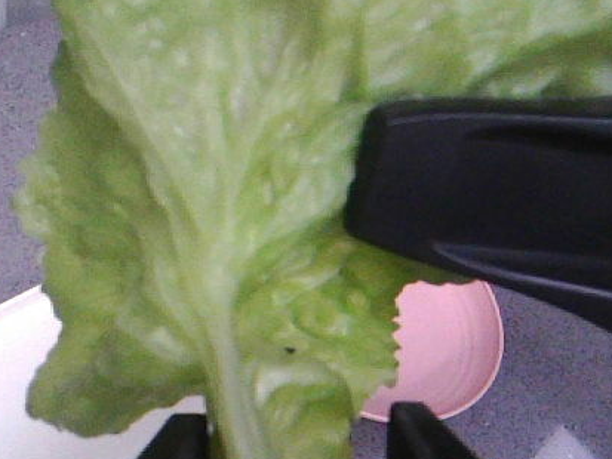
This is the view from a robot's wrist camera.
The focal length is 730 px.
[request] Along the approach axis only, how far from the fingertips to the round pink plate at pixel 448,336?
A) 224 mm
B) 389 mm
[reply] B
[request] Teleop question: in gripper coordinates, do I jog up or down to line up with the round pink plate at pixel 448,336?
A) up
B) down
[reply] B
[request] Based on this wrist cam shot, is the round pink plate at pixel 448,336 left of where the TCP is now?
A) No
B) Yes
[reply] A
